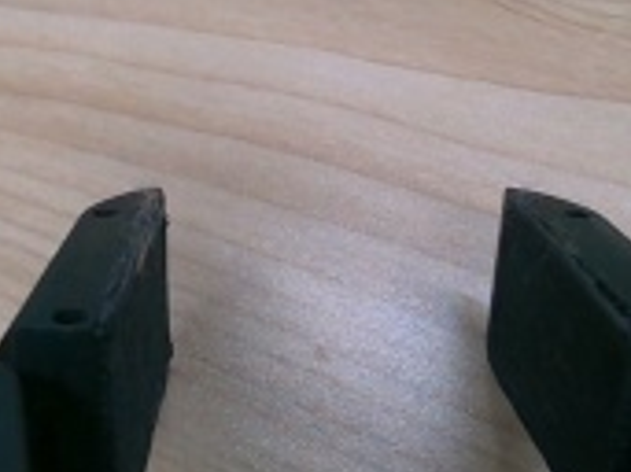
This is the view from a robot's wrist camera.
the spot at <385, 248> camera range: 11.8 centimetres.
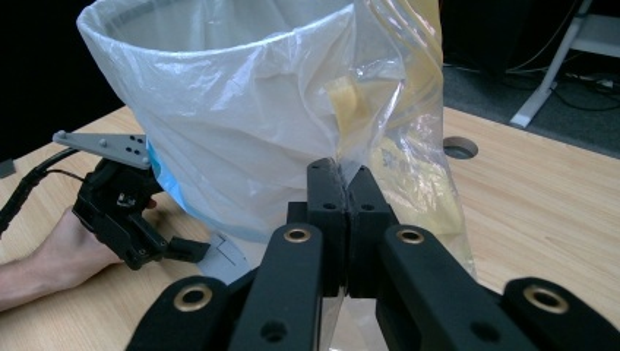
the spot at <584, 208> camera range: 34.6 centimetres.
